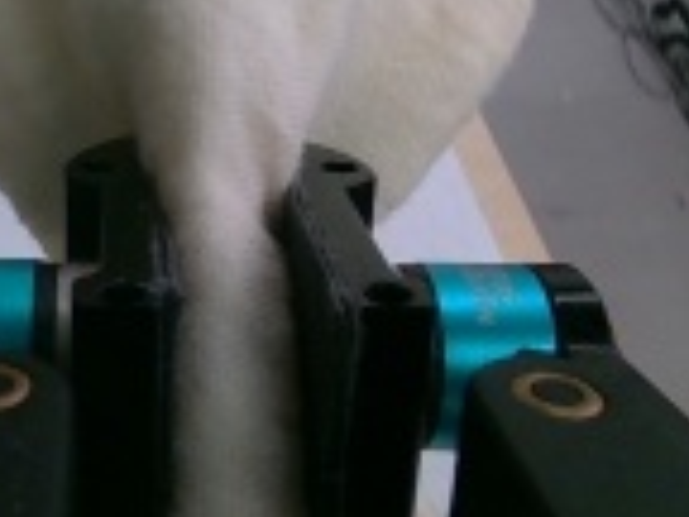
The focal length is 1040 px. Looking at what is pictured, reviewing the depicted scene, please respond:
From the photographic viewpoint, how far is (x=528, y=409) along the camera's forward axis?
7.3 cm

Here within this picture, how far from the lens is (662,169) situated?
306.4 centimetres

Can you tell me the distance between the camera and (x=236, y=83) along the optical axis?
0.095 meters

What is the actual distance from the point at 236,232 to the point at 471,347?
0.023 meters

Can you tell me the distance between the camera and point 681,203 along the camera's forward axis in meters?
3.029

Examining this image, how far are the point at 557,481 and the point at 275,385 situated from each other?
0.030 m

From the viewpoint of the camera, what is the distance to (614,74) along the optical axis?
3.138 m

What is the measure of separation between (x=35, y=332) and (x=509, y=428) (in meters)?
0.035

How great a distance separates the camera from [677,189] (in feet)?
10.050

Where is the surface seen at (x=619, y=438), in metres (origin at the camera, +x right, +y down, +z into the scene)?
(0.016, 0.011, 0.071)

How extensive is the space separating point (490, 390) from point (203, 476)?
26mm

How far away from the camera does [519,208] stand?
710 mm

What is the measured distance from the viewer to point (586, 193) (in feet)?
8.457

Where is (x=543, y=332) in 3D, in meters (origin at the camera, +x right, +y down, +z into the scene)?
(0.014, 0.005, 0.085)

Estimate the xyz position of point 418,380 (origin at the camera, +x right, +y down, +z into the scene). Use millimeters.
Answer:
(5, 9, 82)

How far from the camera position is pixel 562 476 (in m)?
0.067
